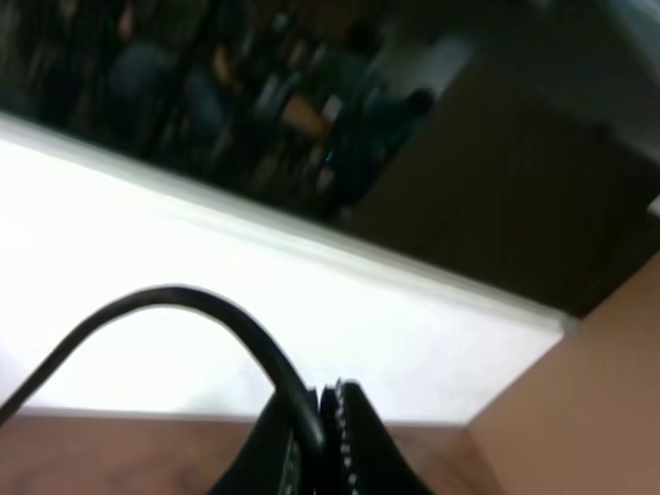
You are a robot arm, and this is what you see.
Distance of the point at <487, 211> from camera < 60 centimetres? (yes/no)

No

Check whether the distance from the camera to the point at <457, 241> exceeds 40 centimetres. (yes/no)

Yes

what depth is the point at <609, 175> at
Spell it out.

Eighty-six centimetres

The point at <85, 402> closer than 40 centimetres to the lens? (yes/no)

No

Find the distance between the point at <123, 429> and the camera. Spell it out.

Sixty-four centimetres

